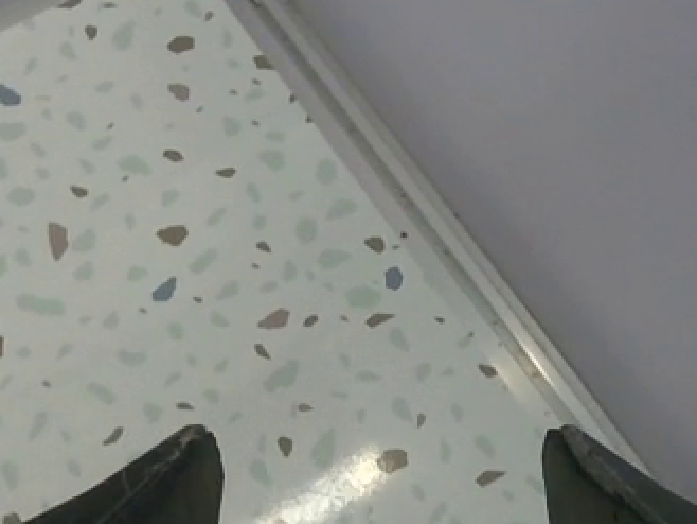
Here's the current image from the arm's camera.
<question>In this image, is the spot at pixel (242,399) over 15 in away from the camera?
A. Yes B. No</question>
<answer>A</answer>
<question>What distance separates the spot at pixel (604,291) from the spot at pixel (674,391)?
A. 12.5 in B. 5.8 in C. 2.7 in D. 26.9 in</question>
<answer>C</answer>
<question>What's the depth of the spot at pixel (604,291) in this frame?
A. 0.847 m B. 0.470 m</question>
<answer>B</answer>
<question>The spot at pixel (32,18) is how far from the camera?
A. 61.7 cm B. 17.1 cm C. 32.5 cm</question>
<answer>A</answer>
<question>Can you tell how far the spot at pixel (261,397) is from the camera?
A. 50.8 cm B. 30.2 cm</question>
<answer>A</answer>
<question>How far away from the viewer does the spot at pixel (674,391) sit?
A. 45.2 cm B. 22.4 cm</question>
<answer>A</answer>
